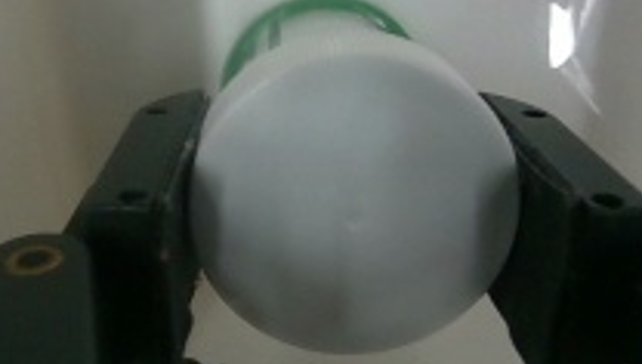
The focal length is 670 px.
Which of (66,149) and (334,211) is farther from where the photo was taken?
(66,149)

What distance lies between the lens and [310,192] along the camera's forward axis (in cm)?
8.2

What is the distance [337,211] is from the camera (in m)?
0.083

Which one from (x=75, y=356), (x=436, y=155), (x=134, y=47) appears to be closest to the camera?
(x=75, y=356)

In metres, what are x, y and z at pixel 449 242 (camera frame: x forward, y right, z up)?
(0.085, 0.016, -0.007)

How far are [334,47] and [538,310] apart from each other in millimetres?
39

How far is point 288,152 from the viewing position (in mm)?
80

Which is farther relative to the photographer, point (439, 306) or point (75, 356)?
point (439, 306)

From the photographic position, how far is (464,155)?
0.082 m

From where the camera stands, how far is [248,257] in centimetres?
8.4

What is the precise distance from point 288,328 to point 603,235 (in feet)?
0.126

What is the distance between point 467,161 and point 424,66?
0.013 m

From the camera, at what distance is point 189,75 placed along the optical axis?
122mm

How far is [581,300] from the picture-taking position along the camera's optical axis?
3.05 inches

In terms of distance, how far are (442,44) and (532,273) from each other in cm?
6.2

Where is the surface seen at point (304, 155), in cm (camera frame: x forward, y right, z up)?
(8.0, -0.2, 0.3)

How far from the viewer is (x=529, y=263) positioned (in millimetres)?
85

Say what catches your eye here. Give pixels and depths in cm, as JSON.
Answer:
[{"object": "white-capped bottle", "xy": [356, 211], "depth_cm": 8.3}]
